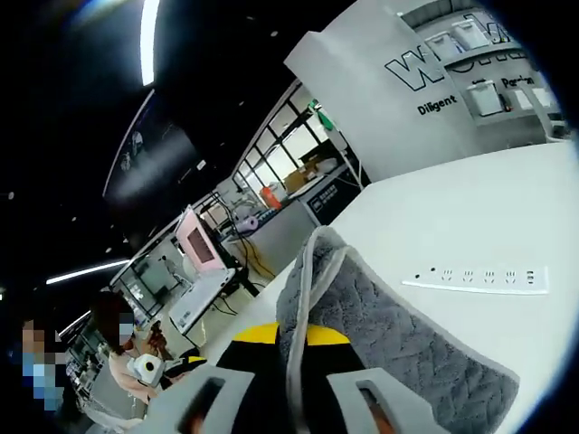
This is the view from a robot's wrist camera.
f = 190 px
Of point (136, 261) and point (363, 88), the one in front from the camera's view is point (363, 88).
Of point (346, 149) and point (238, 298), the one in front from the camera's view is point (346, 149).
Of point (452, 216) and point (425, 96), the one in front from the camera's view is point (452, 216).
The actual distance between point (363, 88) and point (238, 298) is close to 3.4m.
From point (430, 122) to point (136, 261) it is 7.3m.
The distance from the camera to point (430, 122) is 1.4m.
